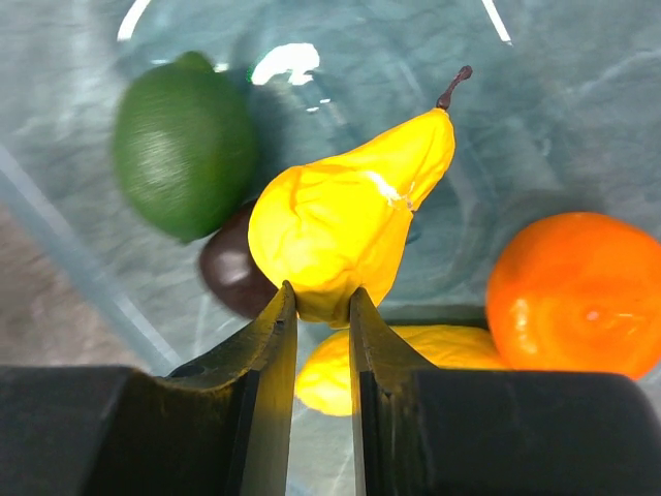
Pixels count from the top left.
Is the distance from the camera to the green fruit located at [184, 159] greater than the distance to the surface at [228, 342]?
Yes.
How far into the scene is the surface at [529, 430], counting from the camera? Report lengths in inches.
1.2 in.
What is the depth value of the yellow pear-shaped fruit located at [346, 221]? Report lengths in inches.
5.2 in.
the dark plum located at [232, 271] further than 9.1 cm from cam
Yes.
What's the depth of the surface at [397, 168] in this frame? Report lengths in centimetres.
13.7 cm.
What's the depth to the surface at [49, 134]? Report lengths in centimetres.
24.9 cm.
